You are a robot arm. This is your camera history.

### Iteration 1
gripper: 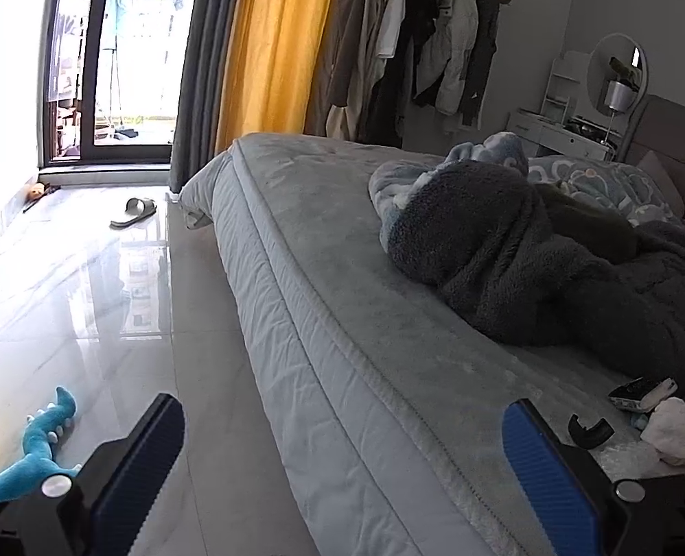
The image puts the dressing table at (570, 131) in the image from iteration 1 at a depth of two hundred fourteen centimetres.

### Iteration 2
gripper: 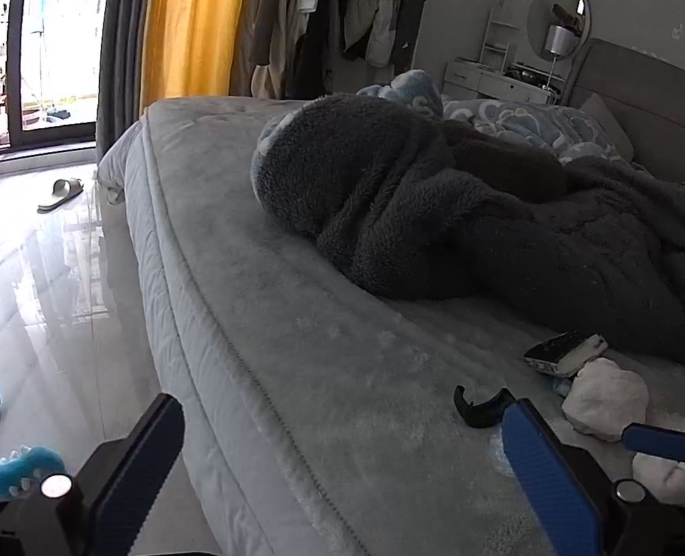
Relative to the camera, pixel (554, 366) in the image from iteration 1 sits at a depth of forty-three centimetres.
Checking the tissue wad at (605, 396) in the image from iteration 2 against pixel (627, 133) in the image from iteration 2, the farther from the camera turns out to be pixel (627, 133) in the image from iteration 2.
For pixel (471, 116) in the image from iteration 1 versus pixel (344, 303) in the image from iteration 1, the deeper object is pixel (471, 116) in the image from iteration 1.
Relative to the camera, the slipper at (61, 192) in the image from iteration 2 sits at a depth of one hundred thirty-seven centimetres.
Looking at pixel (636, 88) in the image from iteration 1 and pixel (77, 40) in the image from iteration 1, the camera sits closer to pixel (77, 40) in the image from iteration 1.
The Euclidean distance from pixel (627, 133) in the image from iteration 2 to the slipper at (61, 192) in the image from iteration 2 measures two hundred forty-five centimetres.
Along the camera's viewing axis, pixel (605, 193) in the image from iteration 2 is fifty-two centimetres out.
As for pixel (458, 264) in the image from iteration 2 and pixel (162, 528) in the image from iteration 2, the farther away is pixel (162, 528) in the image from iteration 2.
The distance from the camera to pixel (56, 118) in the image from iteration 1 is one hundred sixty-nine centimetres.
